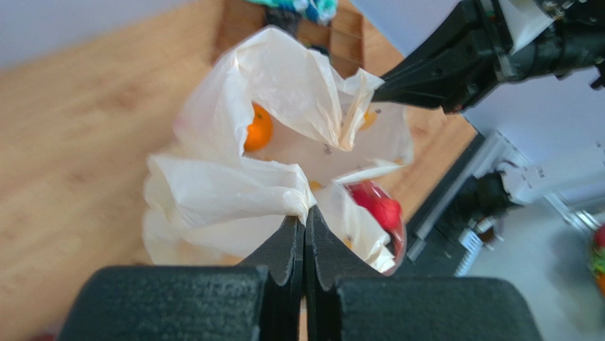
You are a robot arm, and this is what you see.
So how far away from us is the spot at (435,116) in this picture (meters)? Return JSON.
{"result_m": 0.82}

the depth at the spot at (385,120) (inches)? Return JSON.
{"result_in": 13}

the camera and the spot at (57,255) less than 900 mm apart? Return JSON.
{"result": true}

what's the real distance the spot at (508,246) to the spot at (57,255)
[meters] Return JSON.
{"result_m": 0.90}

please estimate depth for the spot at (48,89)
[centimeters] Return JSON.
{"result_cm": 54}

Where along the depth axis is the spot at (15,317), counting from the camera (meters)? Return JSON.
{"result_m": 0.42}

